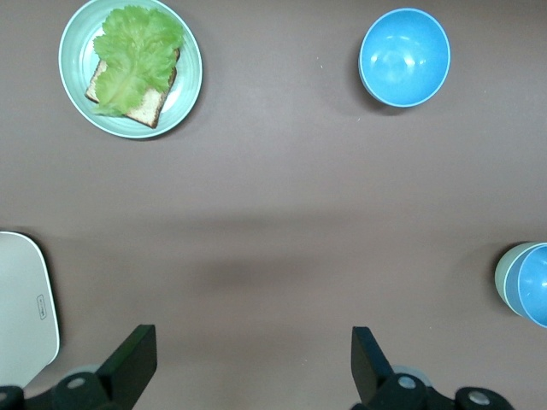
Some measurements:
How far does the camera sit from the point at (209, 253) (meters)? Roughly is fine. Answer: 0.55 meters
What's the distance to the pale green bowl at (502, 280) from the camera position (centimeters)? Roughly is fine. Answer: 55 centimeters
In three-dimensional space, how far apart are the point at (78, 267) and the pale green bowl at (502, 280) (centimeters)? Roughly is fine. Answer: 70 centimeters
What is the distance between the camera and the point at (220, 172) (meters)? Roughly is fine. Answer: 0.53 meters
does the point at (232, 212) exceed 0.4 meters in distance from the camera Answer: yes
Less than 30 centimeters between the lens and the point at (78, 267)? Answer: no
